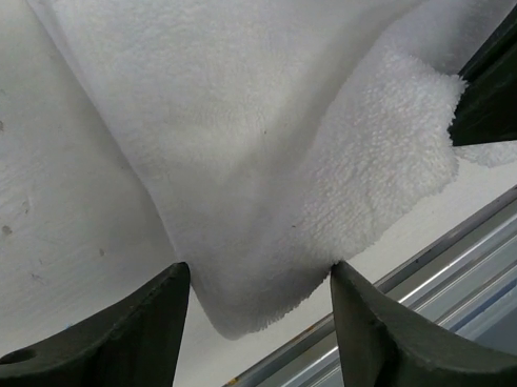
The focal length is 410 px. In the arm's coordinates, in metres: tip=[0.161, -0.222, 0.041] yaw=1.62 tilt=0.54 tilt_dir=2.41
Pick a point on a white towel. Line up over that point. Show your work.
White towel: at (271, 82)
Spot straight below the gripper: (261, 266)
Offset right in the image ≈ 0.016 m
Offset up in the image ≈ 0.058 m
Image right, in the arm's axes = (cos(yaw), sin(yaw)) = (cos(1.62), sin(1.62)) = (-0.049, 0.999)
Image up, in the arm's axes = (-sin(yaw), cos(yaw)) = (-0.999, -0.049)
Move = offset right * image right + offset up * image up = 0.016 * (-0.049, 0.999) + 0.058 * (-0.999, -0.049) = (-0.059, 0.013) m
Goal = tip + move = (0.161, -0.222) + (-0.059, 0.013) = (0.102, -0.209) m
Length of the move = sqrt((-0.059)^2 + 0.013^2) = 0.060 m
Lined up already (within 0.02 m)? 0.060 >= 0.02, so no
